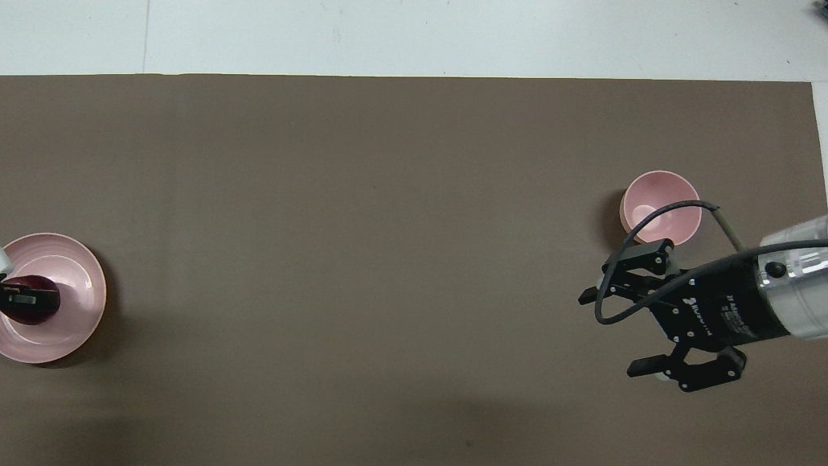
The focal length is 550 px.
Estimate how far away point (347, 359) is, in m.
0.864
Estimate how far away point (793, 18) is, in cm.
96.1
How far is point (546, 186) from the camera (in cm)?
90.6
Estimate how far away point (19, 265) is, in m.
0.870
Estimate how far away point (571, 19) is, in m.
0.958
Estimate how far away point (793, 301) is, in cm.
41.2
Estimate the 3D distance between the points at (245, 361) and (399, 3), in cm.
66.7
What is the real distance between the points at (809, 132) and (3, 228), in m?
1.339
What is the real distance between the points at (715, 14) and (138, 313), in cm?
109.8
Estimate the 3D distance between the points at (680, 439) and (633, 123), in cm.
51.9
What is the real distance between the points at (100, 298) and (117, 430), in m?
0.205
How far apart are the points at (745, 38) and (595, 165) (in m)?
0.359
